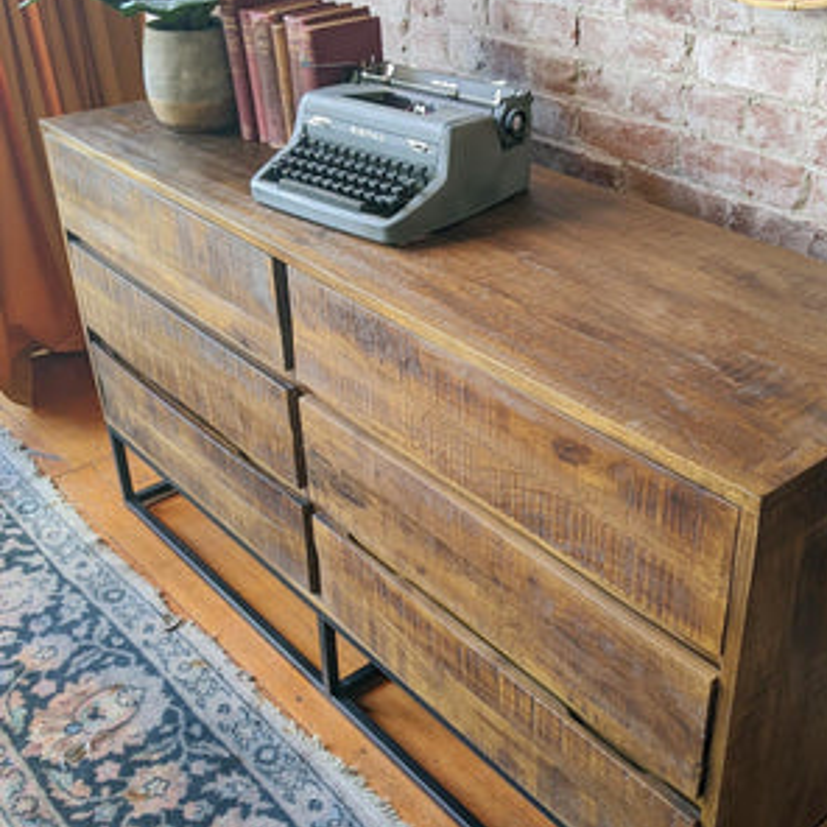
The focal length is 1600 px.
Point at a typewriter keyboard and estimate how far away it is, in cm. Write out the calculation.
Location: (350, 177)
Edge pixels: (272, 166), (426, 185)
Size in the image = √((426 - 272)² + (185 - 166)²) = 155 px
Actual size ≈ 17.8 cm
Distance from the camera = focal length · actual size / size in the image = 1600 · 17.8 / 155 = 183.7 cm
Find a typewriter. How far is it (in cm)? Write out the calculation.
Location: (400, 152)
Edge pixels: (252, 180), (529, 129)
Size in the image = √((529 - 252)² + (180 - 129)²) = 282 px
Actual size ≈ 32.2 cm
Distance from the camera = focal length · actual size / size in the image = 1600 · 32.2 / 282 = 182.7 cm
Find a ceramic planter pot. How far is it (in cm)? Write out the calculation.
Location: (188, 79)
Edge pixels: (155, 26), (213, 132)
Size in the image = √((213 - 155)² + (132 - 26)²) = 121 px
Actual size ≈ 15.8 cm
Distance from the camera = focal length · actual size / size in the image = 1600 · 15.8 / 121 = 208.9 cm
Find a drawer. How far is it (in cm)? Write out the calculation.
Location: (526, 462)
Edge pixels: (291, 305), (727, 590)
Size in the image = √((727 - 291)² + (590 - 305)²) = 521 px
Actual size ≈ 51.3 cm
Distance from the camera = focal length · actual size / size in the image = 1600 · 51.3 / 521 = 157.5 cm
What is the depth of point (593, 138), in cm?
206.3
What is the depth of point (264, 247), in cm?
181.7
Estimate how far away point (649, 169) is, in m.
2.012
